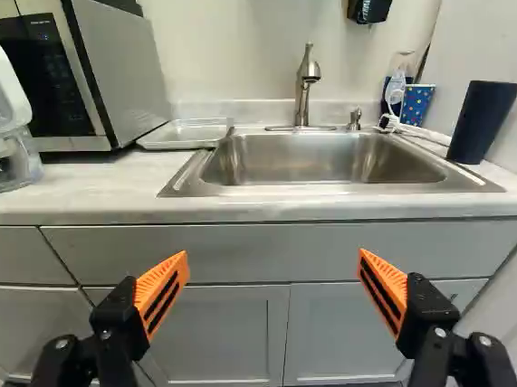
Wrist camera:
distance from camera to the tall dark blue cup at x=482, y=121 (inches)? Return JSON.
=> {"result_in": 17.3}
What's the distance from my viewpoint to the soap pump at x=355, y=119 (inches)? Return JSON.
=> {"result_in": 30.3}
In this image, is the smaller blue patterned cup at x=416, y=104 narrower than 5 inches? Return JSON.
=> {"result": true}
How far away does the smaller blue patterned cup at x=416, y=104 sit from the point where this was shot (inches)? Return JSON.
=> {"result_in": 27.1}
How far from the smaller blue patterned cup at x=416, y=104 is the tall dark blue cup at x=482, y=121 (inches)? Return JSON.
=> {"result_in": 11.5}
